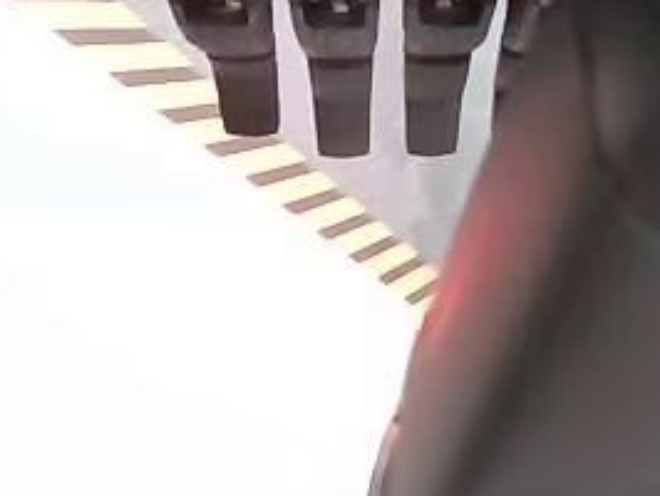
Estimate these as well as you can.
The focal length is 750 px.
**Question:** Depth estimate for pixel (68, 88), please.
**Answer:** About 68.1 cm.

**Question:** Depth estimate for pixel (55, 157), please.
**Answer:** About 66.4 cm.

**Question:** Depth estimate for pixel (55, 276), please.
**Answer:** About 65.0 cm.

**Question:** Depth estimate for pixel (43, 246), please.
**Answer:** About 64.5 cm.

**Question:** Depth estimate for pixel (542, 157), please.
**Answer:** About 6.4 cm.

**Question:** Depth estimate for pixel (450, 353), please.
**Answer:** About 8.3 cm.

